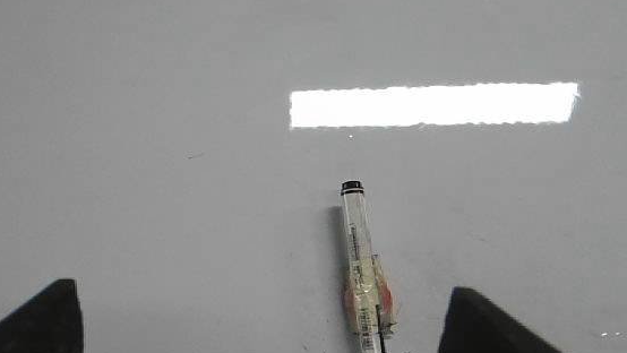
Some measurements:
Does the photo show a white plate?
no
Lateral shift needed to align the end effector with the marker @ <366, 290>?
right by 65 mm
